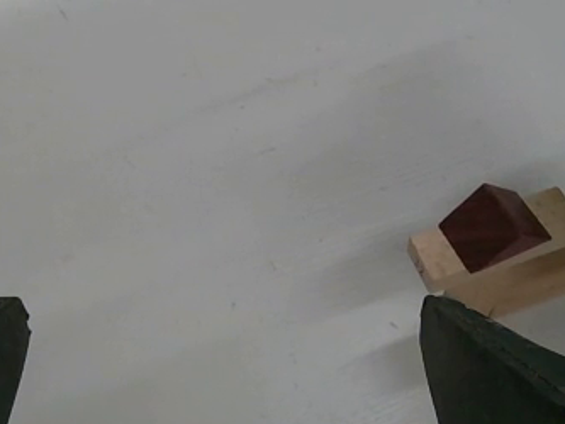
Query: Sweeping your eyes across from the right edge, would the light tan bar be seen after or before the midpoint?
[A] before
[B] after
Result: A
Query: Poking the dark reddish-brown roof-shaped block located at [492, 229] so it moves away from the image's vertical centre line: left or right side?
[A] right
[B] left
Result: B
